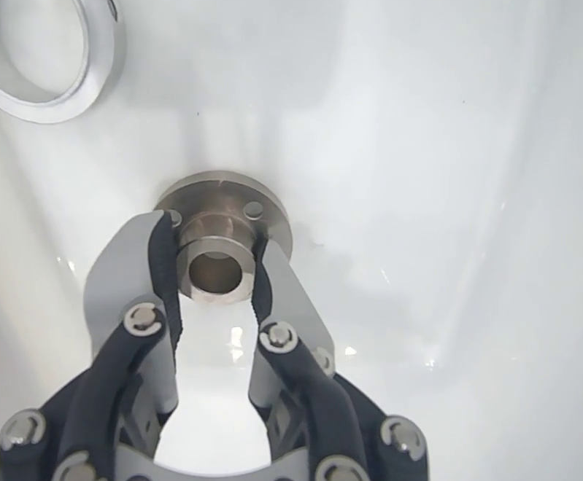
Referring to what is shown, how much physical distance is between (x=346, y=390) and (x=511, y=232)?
10.5 cm

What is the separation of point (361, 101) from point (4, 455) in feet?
0.436

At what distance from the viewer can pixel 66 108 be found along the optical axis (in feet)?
0.319

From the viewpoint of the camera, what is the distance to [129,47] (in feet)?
0.327

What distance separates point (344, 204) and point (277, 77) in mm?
51

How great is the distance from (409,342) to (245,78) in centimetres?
14.0

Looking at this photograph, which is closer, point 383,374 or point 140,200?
point 140,200

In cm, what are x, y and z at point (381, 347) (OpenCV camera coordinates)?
(4.3, 5.2, 18.0)

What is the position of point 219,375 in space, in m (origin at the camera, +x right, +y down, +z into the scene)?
(-0.038, 0.074, 0.186)

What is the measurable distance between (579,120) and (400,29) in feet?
0.224

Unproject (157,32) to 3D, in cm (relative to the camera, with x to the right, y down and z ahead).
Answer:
(-3.9, -6.3, 9.9)

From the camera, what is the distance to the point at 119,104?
10.8cm

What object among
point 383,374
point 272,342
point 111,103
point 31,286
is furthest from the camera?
point 383,374

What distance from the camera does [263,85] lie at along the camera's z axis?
0.112 metres

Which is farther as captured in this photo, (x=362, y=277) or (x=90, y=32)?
(x=362, y=277)

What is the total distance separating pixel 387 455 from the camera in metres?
0.075

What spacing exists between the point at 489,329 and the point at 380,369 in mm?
52

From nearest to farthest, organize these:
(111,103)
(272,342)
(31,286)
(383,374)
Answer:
(272,342) → (111,103) → (31,286) → (383,374)

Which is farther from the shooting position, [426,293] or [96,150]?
[426,293]

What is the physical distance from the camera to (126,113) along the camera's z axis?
11.0cm

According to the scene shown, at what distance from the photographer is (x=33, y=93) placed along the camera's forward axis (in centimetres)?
9.9

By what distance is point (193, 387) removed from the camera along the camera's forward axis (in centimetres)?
19.1

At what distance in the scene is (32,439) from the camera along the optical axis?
0.059 metres
